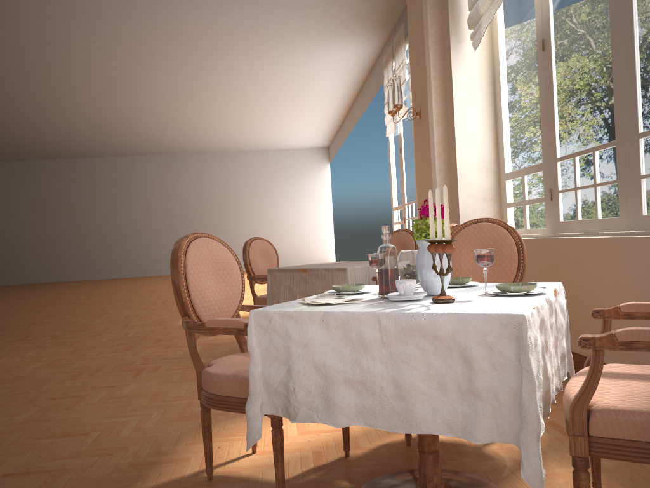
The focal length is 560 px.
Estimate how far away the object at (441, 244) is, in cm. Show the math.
Edge pixels: (443, 187), (443, 303)
Real size ≈ 32.3 cm
Size in the image = 303 − 187 = 116 px
Distance from the camera = focal length × real size / size in the image = 560 × 32.3 / 116 = 155.9 cm
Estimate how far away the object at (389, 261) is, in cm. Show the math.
Edge pixels: (384, 225), (385, 296)
Real size ≈ 22.3 cm
Size in the image = √((385 − 384)² + (296 − 225)²) = 71 px
Distance from the camera = focal length × real size / size in the image = 560 × 22.3 / 71 = 175.9 cm
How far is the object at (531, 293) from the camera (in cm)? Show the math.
Edge pixels: (488, 295), (544, 290)
Real size ≈ 16.7 cm
Size in the image = √((544 − 488)² + (295 − 290)²) = 56 px
Distance from the camera = focal length × real size / size in the image = 560 × 16.7 / 56 = 167.0 cm
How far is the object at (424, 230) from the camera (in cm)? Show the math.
Edge pixels: (425, 199), (436, 295)
Real size ≈ 30.0 cm
Size in the image = √((436 − 425)² + (295 − 199)²) = 97 px
Distance from the camera = focal length × real size / size in the image = 560 × 30.0 / 97 = 173.2 cm
